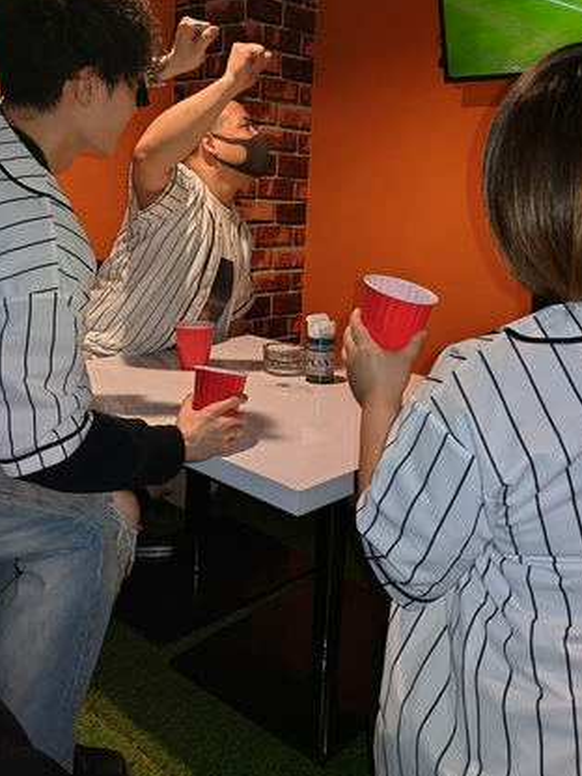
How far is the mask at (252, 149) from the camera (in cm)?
184.0
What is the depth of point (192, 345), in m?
1.907
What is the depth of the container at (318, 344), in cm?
190.9
